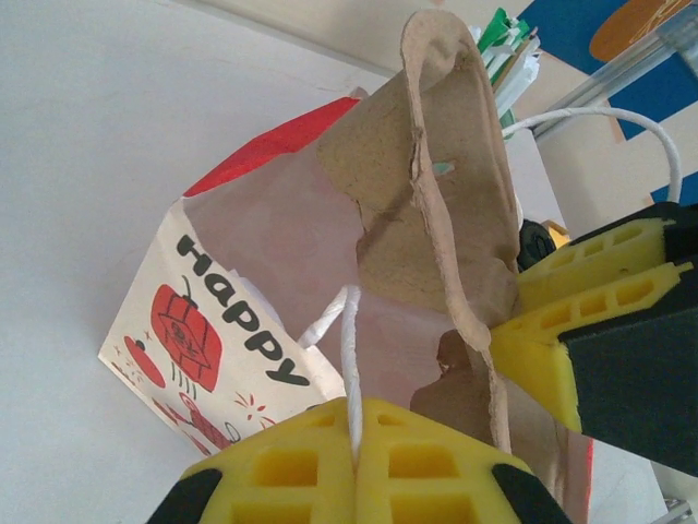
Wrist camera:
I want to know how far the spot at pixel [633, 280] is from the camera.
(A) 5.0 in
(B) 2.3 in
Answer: A
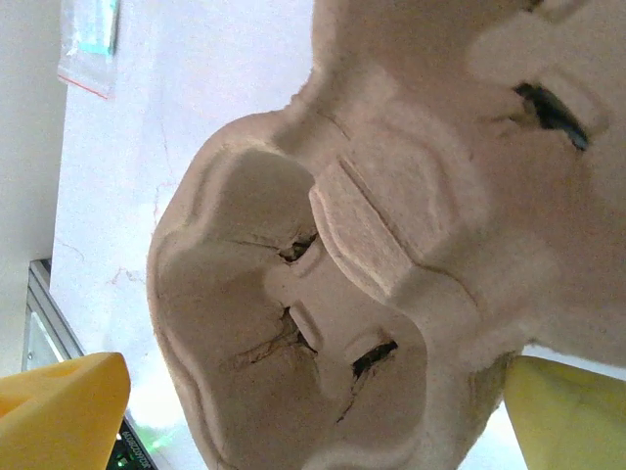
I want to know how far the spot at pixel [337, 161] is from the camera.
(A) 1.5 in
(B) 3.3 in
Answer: B
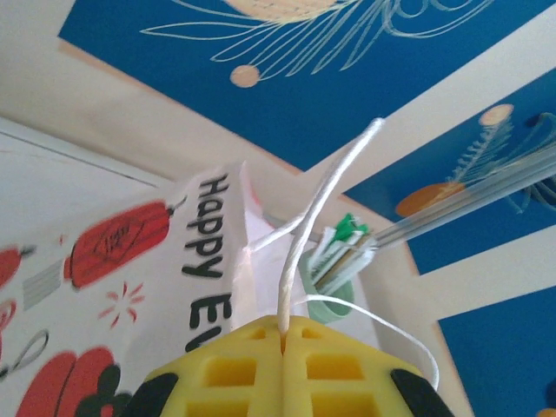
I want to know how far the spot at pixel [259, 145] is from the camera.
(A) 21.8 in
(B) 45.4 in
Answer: A
